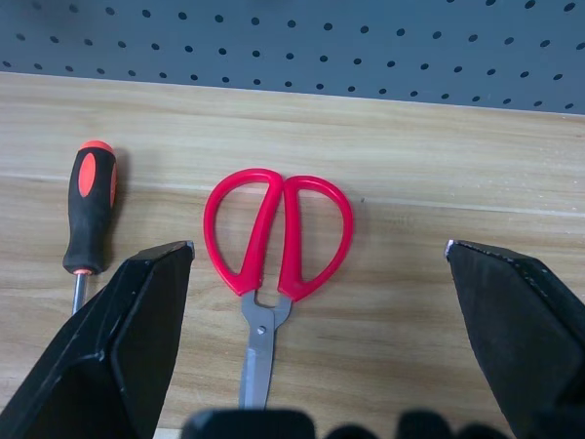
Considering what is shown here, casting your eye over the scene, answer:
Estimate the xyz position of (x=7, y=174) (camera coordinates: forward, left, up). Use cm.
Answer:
(24.4, 18.3, 2.9)

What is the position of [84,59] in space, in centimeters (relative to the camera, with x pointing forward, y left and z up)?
(27.8, 15.2, 11.7)

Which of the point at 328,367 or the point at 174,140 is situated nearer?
the point at 328,367

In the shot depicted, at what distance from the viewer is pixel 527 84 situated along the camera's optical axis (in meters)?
0.27

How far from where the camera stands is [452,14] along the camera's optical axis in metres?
0.23

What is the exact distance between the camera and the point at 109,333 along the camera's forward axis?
63 mm

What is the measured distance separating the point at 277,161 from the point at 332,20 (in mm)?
94

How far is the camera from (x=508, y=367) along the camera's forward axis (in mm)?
77

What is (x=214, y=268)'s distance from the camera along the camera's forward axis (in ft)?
0.70

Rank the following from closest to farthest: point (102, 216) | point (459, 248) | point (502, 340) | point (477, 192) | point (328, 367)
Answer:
point (502, 340) → point (459, 248) → point (328, 367) → point (102, 216) → point (477, 192)

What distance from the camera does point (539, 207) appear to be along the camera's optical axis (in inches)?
9.49

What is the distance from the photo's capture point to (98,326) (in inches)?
2.52

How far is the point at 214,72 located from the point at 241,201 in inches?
4.25

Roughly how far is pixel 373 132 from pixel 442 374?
161 mm

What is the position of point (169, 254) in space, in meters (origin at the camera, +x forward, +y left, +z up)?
(0.087, 0.028, -0.008)

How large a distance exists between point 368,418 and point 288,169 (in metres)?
0.15

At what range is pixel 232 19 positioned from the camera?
24.4 centimetres

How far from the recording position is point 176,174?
0.809 ft

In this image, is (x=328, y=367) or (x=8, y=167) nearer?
(x=328, y=367)

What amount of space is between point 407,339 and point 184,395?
4.44 inches

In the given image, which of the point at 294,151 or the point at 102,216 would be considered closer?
the point at 102,216

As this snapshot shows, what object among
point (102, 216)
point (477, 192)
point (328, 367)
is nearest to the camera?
point (328, 367)

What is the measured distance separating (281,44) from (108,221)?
158 mm
